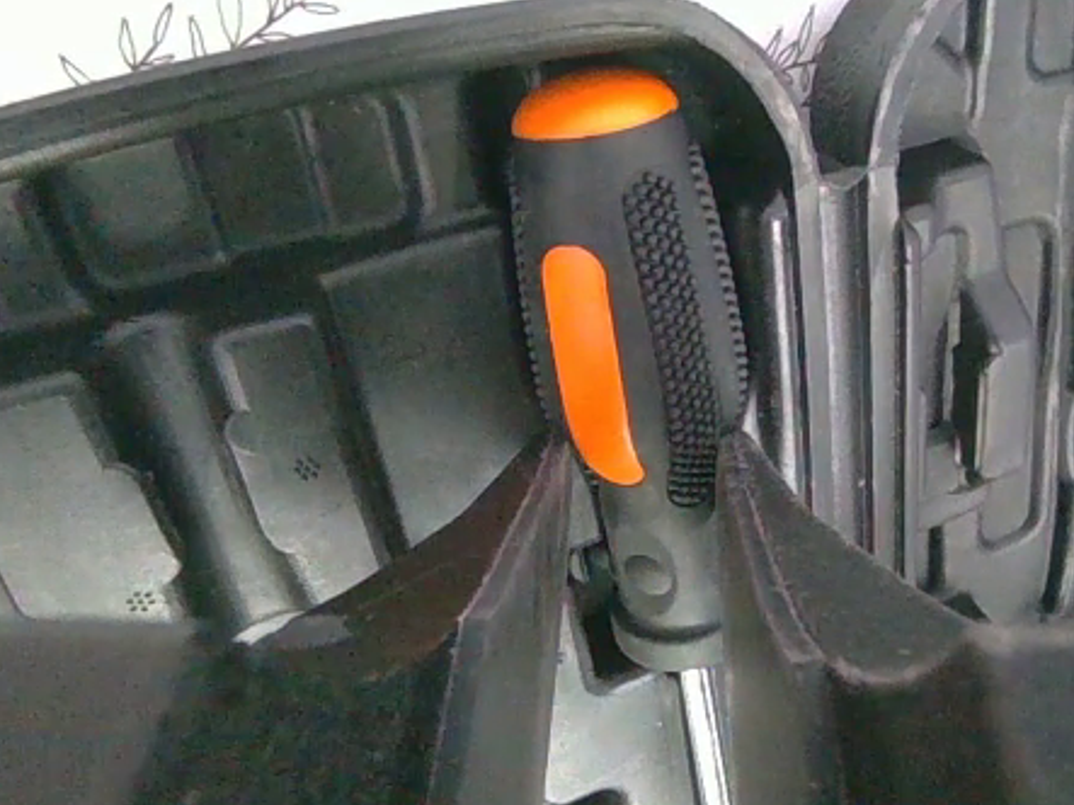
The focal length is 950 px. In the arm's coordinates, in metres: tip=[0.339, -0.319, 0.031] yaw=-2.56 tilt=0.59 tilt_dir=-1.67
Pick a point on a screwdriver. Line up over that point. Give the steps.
Screwdriver: at (617, 226)
Where the gripper would land: (638, 453)
Error right in the image ~ -0.006 m
Error up in the image ~ 0.041 m
Image right, in the arm's axes = (cos(yaw), sin(yaw)) = (cos(-2.56), sin(-2.56)) = (-0.836, -0.549)
Image up, in the arm's axes = (-sin(yaw), cos(yaw)) = (0.549, -0.836)
Move = error right * image right + error up * image up = -0.006 * (-0.836, -0.549) + 0.041 * (0.549, -0.836) = (0.028, -0.031) m
Target = tip + move = (0.339, -0.319) + (0.028, -0.031) = (0.367, -0.350) m
Distance to move = sqrt(0.028**2 + (-0.031)**2) = 0.042 m
Lined up before moving (within 0.02 m)? 0.042 >= 0.02, so no
